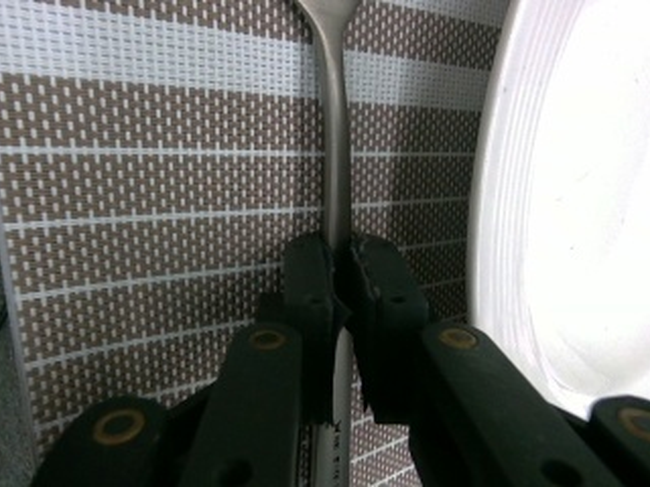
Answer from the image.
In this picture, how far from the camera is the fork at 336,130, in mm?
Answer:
approx. 94 millimeters
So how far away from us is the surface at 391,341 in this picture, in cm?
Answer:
approx. 7.3 centimeters
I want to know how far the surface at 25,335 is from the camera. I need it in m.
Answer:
approx. 0.075 meters
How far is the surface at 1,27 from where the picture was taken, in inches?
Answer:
approx. 2.5 inches
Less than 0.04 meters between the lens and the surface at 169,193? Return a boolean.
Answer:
false
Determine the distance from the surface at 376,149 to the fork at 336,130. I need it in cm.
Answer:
approx. 1.8 centimeters
